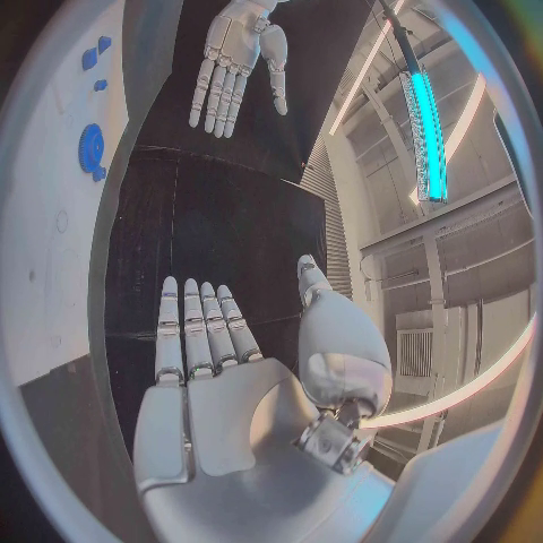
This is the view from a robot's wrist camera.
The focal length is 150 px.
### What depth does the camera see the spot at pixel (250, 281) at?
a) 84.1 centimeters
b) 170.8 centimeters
a) 84.1 centimeters

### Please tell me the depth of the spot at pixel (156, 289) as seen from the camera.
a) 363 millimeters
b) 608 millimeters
b) 608 millimeters

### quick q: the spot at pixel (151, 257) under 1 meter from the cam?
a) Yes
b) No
a) Yes

